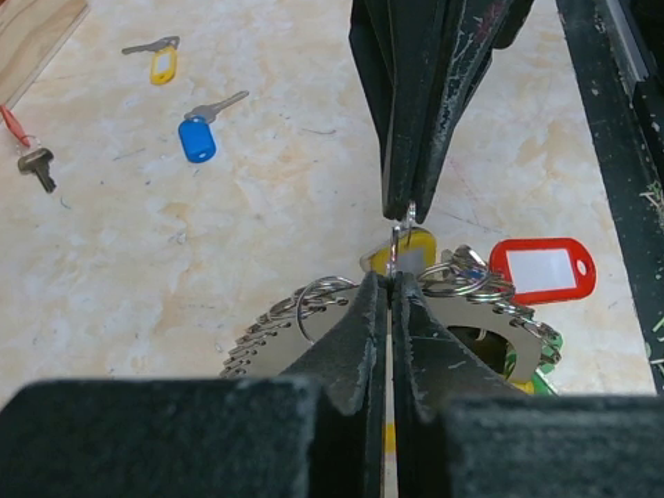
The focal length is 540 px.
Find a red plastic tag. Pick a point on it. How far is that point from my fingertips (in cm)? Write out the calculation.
Where the fingertips would meet: at (392, 287), depth ≈ 14.9 cm
Red plastic tag: at (549, 269), depth ≈ 18.0 cm
Forward = object depth − fingertip depth = 18.0 − 14.9 = 3.1 cm
Right of the fingertips ≈ 5.3 cm
Down from the fingertips ≈ -0.2 cm
Distance = √(forward² + right² + down²) = √(3.1² + 5.3² + (-0.2)²) = 6.1 cm
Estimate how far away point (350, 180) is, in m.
0.358
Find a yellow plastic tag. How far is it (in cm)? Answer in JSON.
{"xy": [165, 58], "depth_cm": 47.1}
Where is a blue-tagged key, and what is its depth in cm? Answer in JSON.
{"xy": [195, 134], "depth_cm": 39.3}
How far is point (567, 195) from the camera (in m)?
0.331
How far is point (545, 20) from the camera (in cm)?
45.3
